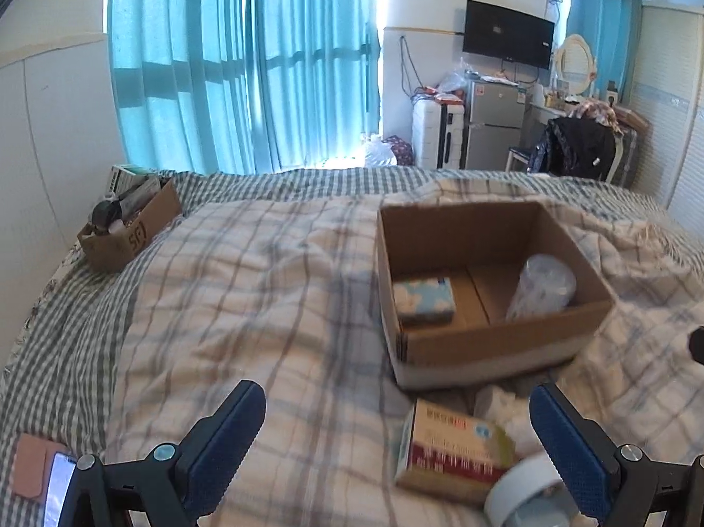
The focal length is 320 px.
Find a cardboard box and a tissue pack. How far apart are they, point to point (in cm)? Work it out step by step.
Cardboard box: pixel (492, 337), depth ~ 25.2 cm
Tissue pack: pixel (424, 300), depth ~ 37.7 cm
Offset in the image plane ~ 5.2 cm
Depth offset = 37.7 - 25.2 = 12.5 cm
Total distance = sqrt(offset in the image plane**2 + depth offset**2) = sqrt(5.2**2 + 12.5**2) = 13.5 cm
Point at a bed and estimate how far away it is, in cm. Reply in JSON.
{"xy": [241, 300], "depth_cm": 34.4}
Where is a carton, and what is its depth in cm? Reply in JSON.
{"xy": [454, 449], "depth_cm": 22.7}
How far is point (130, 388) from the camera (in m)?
0.241
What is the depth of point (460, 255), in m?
0.426
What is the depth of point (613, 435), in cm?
23.7
